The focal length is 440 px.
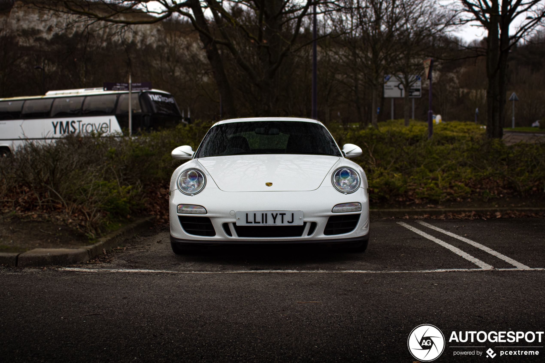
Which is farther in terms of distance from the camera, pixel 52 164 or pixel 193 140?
pixel 193 140

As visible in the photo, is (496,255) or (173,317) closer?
(173,317)

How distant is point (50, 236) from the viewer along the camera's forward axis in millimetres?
4488

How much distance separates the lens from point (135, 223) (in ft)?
18.8

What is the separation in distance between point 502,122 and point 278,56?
6.04 metres

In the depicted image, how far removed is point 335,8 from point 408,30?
13.4 meters

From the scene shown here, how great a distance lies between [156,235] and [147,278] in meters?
2.12

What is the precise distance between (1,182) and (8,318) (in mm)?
3367

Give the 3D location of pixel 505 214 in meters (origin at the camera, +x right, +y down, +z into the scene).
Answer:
(3.56, 0.50, 6.77)

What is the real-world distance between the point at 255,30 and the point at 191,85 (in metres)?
19.3

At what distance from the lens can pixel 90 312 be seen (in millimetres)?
2760

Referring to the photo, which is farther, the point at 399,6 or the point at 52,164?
the point at 399,6

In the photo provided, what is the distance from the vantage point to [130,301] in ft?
9.77

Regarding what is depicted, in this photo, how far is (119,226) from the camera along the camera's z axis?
533 centimetres

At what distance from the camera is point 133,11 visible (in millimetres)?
11047

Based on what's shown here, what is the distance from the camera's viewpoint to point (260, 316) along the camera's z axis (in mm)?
2676

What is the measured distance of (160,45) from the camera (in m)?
38.2

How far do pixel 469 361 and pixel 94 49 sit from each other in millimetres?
36045

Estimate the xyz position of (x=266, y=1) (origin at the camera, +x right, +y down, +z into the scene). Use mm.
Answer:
(-157, -4967, 12195)

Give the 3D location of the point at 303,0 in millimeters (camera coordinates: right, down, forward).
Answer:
(882, -5139, 12602)

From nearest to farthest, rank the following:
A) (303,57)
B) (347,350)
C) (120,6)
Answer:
(347,350), (120,6), (303,57)

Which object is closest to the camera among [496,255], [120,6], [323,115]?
[496,255]

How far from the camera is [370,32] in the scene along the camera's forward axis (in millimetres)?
23359
